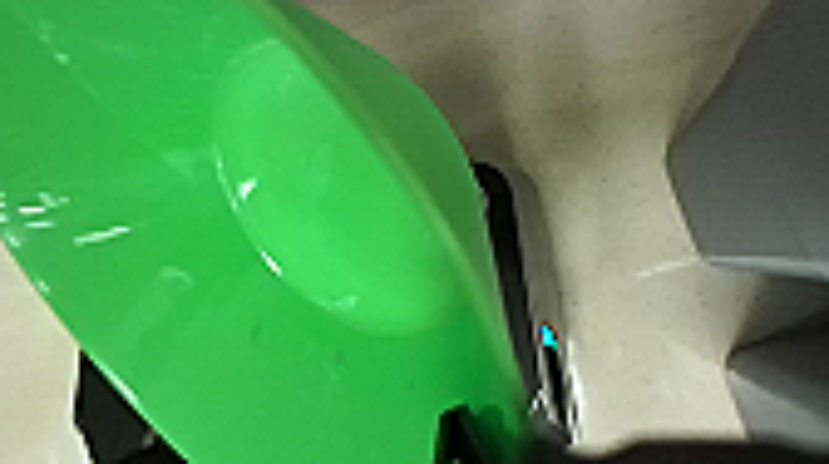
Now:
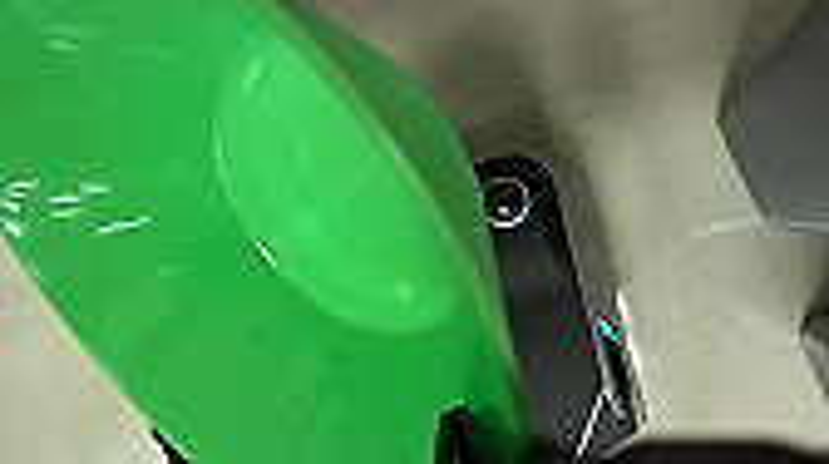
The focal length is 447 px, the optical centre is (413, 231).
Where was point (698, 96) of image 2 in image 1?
[648, 137]
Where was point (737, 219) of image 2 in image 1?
[676, 256]
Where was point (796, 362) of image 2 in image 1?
[719, 393]
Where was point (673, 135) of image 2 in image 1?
[625, 172]
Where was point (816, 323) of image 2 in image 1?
[742, 356]
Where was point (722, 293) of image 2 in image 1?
[658, 323]
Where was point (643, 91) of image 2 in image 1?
[601, 128]
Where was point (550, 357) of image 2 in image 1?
hidden
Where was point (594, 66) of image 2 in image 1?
[559, 100]
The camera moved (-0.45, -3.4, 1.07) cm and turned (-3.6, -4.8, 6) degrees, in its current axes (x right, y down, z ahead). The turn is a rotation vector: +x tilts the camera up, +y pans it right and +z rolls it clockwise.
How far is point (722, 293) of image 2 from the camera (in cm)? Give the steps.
Match in image 1: (658, 323)
Lens distortion: small
Without the rotation = (658, 323) rotated by (3.6, 4.8, -6) degrees = (714, 269)
Disparity in y = 269 − 293 = -24 px
Pixels from centre = 269 − 231 = 38 px
Depth = (focal length × move down − pixels from centre × move ahead) ÷ disparity = (447 × (-3.4) − 38 × 1.07) ÷ (-24) = (-1519.8 − 40.66) ÷ (-24) = -1560.46 ÷ (-24) = 65.0 cm
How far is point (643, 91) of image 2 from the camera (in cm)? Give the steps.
Match in image 1: (601, 128)
Lens distortion: small
Without the rotation = (601, 128) rotated by (3.6, 4.8, -6) degrees = (637, 71)
Disparity in y = 71 − 91 = -20 px
Pixels from centre = 71 − 231 = -160 px
Depth = (focal length × move down − pixels from centre × move ahead) ÷ disparity = (447 × (-3.4) − (-160) × 1.07) ÷ (-20) = (-1519.8 − (-171.2)) ÷ (-20) = -1348.6 ÷ (-20) = 67.4 cm
